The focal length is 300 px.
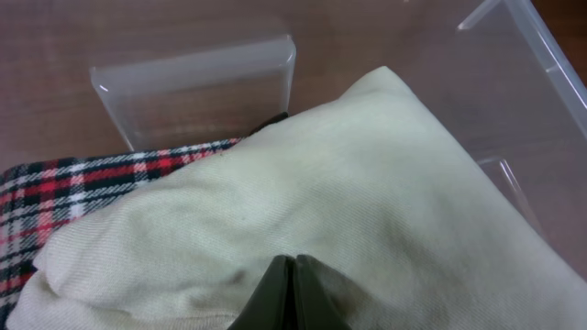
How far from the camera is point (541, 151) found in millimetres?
286

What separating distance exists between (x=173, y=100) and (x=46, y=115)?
0.086m

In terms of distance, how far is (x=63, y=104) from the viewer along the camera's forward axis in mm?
213

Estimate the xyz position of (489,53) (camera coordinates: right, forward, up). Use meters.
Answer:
(0.206, 0.312, 0.119)

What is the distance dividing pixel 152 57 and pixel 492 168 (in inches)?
12.12

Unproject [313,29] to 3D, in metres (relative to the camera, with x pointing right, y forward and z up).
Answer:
(0.018, 0.278, 0.128)

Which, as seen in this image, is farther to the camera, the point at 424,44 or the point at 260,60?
the point at 424,44

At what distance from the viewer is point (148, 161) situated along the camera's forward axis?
0.151 metres

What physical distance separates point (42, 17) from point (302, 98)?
21.2 centimetres

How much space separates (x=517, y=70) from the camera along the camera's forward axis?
1.023ft

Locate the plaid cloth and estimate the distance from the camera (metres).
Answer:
(55, 196), 0.138 metres

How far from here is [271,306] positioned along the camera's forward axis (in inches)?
2.48

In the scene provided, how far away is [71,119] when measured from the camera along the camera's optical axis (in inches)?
8.30

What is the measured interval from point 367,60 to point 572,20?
0.288m

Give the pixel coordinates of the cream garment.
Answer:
[385, 183]

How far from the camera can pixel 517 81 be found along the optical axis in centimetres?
30.6

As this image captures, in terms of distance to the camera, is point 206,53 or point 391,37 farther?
point 391,37

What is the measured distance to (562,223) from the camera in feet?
0.870
